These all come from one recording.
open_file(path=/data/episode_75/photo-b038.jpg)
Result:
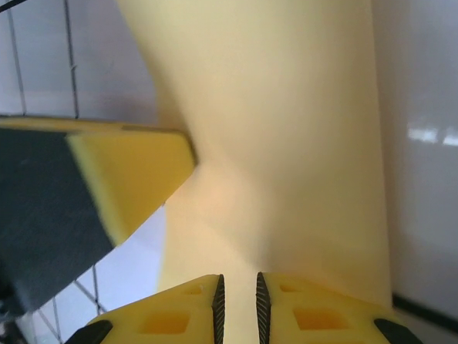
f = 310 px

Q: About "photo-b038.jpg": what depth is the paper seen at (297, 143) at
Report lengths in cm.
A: Around 8.5 cm.
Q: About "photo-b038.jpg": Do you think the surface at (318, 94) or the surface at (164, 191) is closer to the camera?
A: The surface at (318, 94).
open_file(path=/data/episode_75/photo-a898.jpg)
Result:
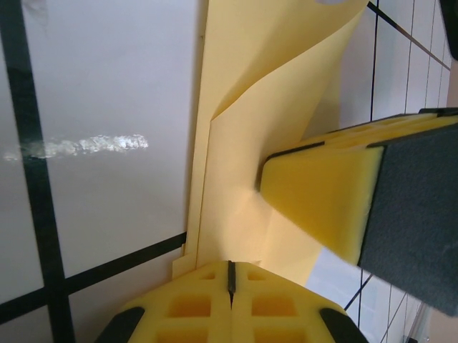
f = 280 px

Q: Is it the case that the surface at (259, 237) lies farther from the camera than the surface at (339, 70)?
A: No.
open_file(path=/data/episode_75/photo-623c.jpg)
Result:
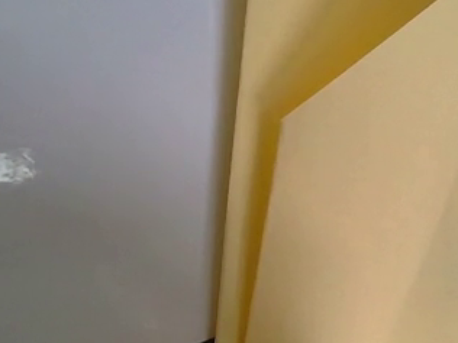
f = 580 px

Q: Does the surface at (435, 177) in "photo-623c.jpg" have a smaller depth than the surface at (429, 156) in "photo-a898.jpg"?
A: No.
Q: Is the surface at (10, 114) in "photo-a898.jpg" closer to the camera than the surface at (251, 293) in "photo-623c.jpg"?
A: Yes.
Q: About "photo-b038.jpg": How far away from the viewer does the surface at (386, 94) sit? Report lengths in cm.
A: Around 6.7 cm.
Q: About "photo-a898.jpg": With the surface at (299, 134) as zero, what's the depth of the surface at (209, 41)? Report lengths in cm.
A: Around -4.0 cm.
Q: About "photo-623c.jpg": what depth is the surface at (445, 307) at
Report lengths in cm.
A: Around 12.7 cm.
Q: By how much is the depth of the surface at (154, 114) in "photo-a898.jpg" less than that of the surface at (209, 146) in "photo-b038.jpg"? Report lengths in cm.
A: 3.7 cm.
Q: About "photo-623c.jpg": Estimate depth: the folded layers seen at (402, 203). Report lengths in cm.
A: Around 10.7 cm.
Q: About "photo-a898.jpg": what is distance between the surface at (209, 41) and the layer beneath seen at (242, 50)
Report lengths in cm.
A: Around 1.4 cm.
